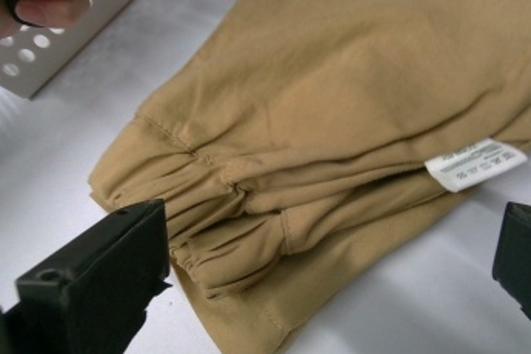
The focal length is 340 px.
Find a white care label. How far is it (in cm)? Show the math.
Pixel: (460, 168)
Endpoints: (436, 178), (516, 148)
Size in pixels = sqrt((516 - 436)^2 + (178 - 148)^2) = 85 px
True size ≈ 2.7 cm
Depth = focal length * true size / size in pixels = 340 * 2.7 / 85 = 10.8 cm
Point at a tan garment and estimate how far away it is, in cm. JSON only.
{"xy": [331, 90], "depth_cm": 14.0}
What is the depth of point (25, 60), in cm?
24.7
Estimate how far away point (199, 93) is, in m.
0.152
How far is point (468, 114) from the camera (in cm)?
11.9
